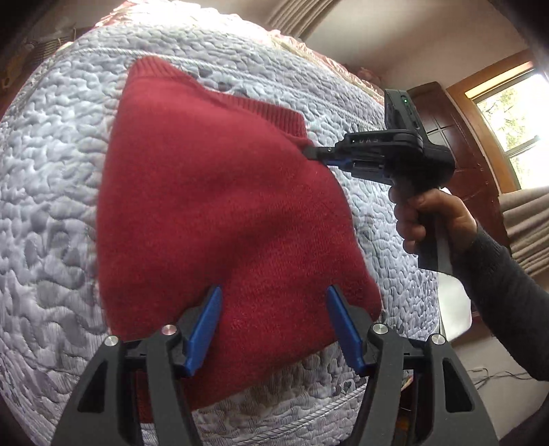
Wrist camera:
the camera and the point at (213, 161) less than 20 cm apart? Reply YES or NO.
YES

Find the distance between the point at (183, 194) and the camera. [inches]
about 4.8 in

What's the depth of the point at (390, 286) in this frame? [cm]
about 28.8 cm

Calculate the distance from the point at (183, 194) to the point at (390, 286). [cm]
about 31.3 cm

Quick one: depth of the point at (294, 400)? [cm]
about 16.6 cm

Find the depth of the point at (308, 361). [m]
about 0.185 m

